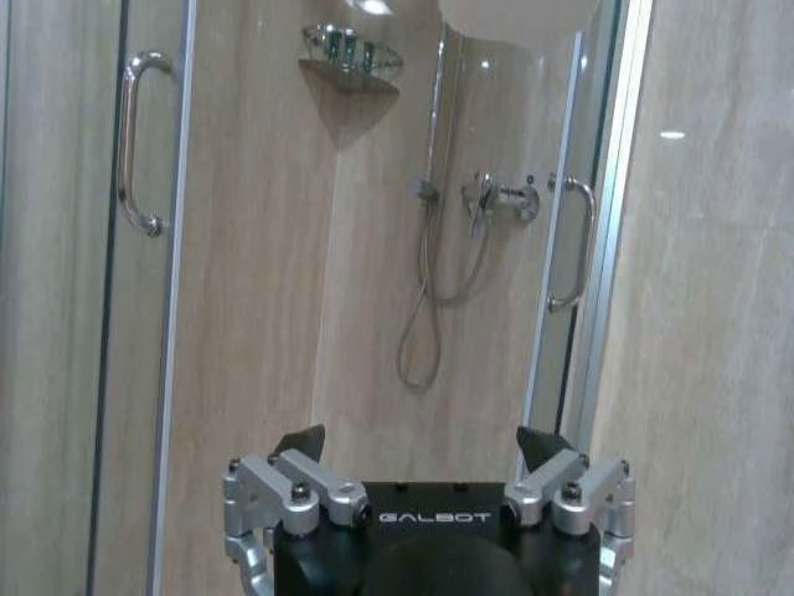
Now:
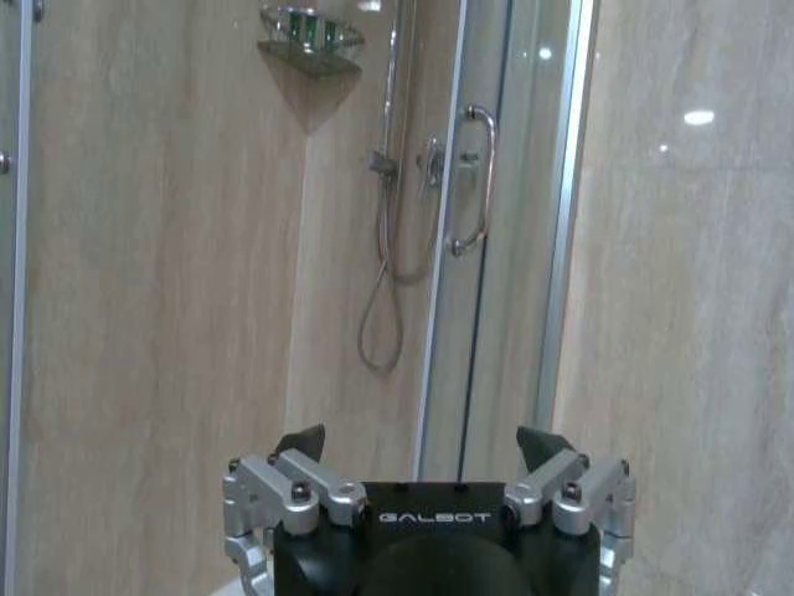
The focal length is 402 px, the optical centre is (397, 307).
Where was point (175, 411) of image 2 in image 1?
[216, 428]
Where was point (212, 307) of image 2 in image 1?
[251, 323]
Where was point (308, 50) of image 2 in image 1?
[346, 69]
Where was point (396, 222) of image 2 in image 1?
[434, 246]
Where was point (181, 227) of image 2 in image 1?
[227, 246]
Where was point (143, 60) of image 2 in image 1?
[198, 79]
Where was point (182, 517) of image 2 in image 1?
[220, 532]
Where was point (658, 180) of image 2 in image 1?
[697, 231]
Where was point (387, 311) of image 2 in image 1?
[424, 330]
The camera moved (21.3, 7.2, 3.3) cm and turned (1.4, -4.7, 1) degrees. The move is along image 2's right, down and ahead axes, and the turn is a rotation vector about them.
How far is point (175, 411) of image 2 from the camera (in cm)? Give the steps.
Same point in image 1: (216, 428)
Lens distortion: small, but non-square pixels can throw off triangulation
Depth ≈ 112.1 cm
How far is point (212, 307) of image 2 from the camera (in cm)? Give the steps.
Same point in image 1: (251, 323)
Lens distortion: small
Without the rotation = (251, 323) rotated by (-1.4, 4.7, -1) degrees = (288, 335)
Parallax in x = 288 − 212 = 76 px
Pixels from centre = 288 − 397 = -109 px
Depth = (focal length × move right − pixels from centre × move ahead) / parallax = (402 × 21.3 − (-109) × 3.3) / 76 = (8562.6 − (-359.7)) / 76 = 8922.3 / 76 = 117.4 cm
